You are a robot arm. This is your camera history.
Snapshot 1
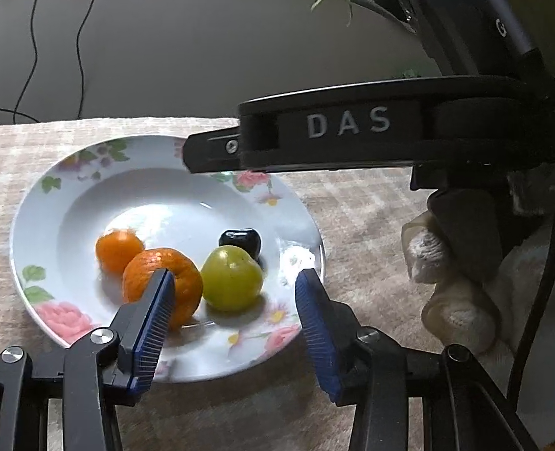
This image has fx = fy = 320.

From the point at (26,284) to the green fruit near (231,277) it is 9.9 cm.
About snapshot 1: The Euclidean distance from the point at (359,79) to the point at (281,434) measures 80.1 cm.
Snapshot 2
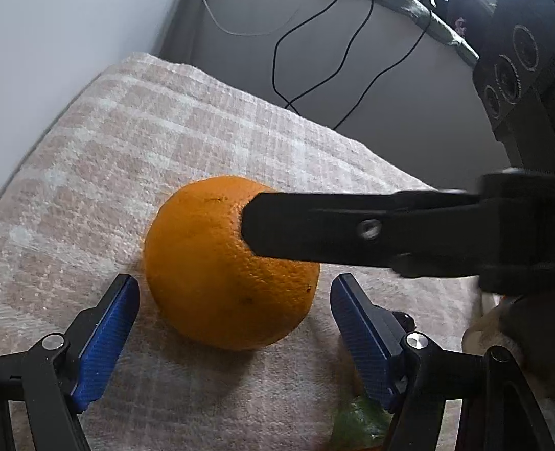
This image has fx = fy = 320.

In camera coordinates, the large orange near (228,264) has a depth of 9.9 cm.
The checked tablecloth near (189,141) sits 19.7 cm from the camera.
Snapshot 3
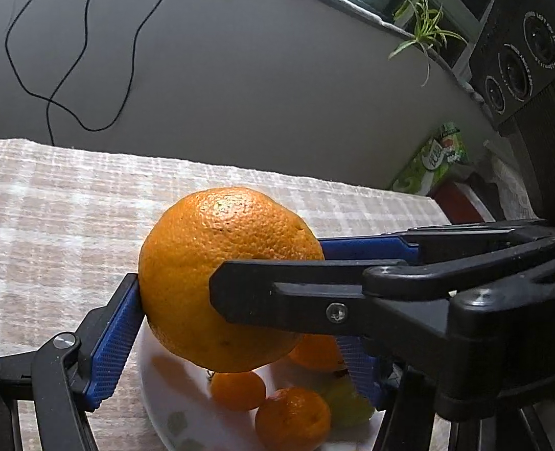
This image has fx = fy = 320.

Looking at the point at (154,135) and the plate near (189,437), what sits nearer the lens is the plate near (189,437).
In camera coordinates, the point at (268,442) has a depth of 12.5 cm.
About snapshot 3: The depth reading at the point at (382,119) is 71.0 cm.
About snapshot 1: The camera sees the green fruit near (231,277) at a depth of 15.0 cm.
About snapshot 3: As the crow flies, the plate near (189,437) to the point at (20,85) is 52.0 cm.
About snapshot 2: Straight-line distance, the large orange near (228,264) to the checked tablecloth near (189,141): 12.6 cm.
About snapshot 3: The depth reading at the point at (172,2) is 35.2 cm.
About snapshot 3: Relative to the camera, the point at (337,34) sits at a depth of 49.2 cm.
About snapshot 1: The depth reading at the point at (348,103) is 7.1 cm.
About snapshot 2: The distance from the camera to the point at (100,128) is 16.4 cm.
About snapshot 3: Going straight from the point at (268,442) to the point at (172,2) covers 50.3 cm.
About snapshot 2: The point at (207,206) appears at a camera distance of 10.6 cm.
